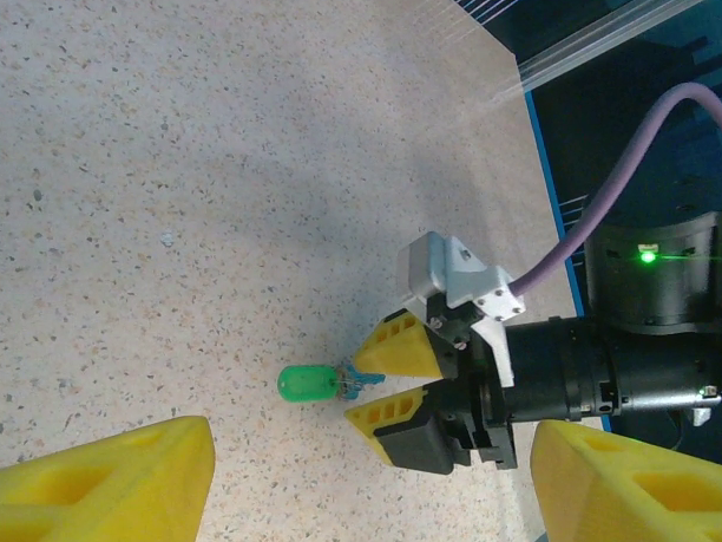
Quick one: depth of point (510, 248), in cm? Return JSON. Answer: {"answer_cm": 60}
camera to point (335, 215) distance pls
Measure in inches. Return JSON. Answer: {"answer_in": 14}
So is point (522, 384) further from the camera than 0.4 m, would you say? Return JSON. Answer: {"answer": false}
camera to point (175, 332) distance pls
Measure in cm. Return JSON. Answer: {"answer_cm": 25}
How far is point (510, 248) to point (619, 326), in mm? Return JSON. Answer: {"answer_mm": 383}
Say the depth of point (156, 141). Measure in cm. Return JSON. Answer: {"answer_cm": 27}
